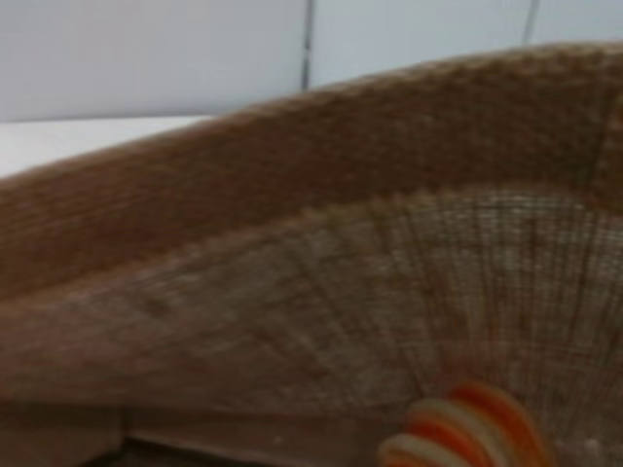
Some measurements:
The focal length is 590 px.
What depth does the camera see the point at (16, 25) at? Depth: 63 cm.
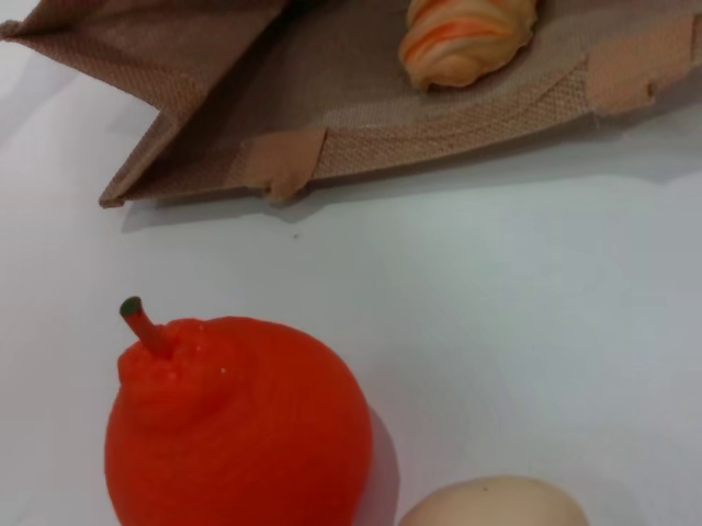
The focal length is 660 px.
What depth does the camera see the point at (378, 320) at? Depth: 29 cm.
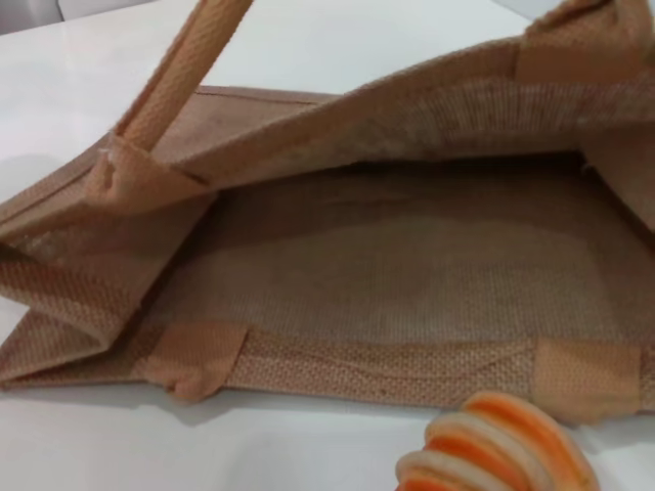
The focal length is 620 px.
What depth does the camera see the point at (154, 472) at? Depth: 25 cm.
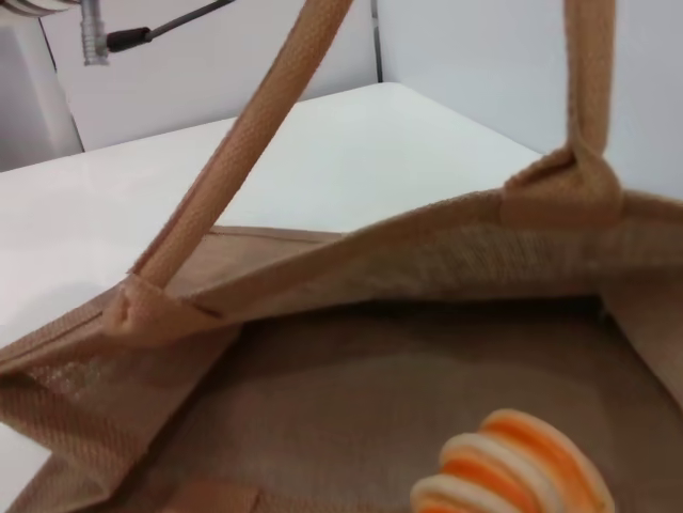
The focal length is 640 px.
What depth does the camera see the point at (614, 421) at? Depth: 32 cm.
